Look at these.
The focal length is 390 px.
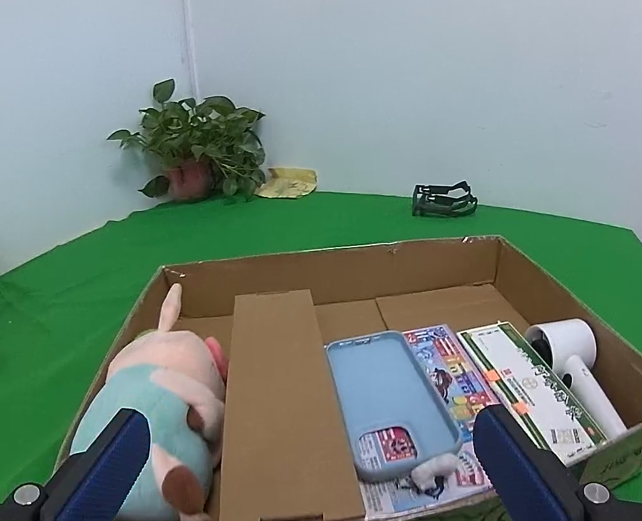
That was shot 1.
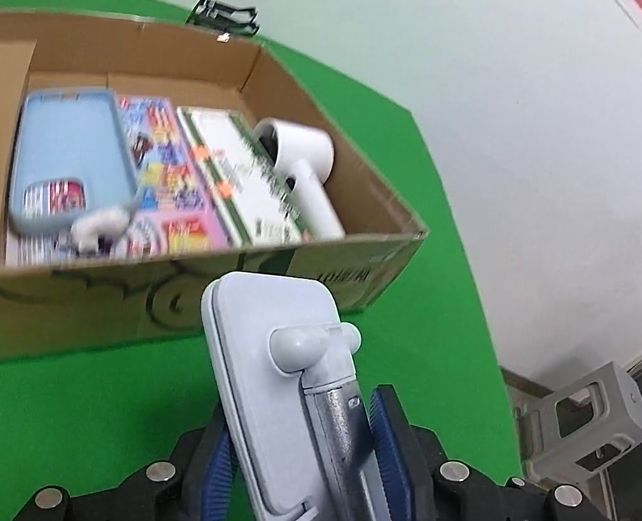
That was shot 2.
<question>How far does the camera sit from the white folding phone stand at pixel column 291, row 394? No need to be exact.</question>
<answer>0.10 m, roughly.</answer>
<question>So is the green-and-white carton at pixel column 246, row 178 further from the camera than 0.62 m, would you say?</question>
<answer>nope</answer>
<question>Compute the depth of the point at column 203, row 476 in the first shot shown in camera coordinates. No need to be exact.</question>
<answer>That's 0.20 m.</answer>
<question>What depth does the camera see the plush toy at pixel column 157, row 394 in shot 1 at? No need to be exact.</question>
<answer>Approximately 0.22 m.</answer>
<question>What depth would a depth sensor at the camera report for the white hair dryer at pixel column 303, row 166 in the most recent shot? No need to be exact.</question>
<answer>Estimated at 0.30 m.</answer>
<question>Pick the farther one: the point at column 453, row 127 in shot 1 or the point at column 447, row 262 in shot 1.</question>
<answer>Looks like the point at column 453, row 127 in shot 1.</answer>
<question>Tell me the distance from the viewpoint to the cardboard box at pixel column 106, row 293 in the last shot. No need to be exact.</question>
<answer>Its depth is about 0.15 m.</answer>
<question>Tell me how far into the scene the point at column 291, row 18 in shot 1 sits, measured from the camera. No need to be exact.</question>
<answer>The camera is 0.98 m from the point at column 291, row 18 in shot 1.</answer>
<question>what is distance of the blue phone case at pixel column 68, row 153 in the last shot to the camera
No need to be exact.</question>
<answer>The depth is 0.20 m.</answer>
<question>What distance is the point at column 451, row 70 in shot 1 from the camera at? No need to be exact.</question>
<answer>The point at column 451, row 70 in shot 1 sits about 0.86 m away.</answer>
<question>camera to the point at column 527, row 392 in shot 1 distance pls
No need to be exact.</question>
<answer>I'd say 0.27 m.</answer>
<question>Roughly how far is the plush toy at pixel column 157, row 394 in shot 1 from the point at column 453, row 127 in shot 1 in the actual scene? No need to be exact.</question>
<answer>About 0.92 m.</answer>
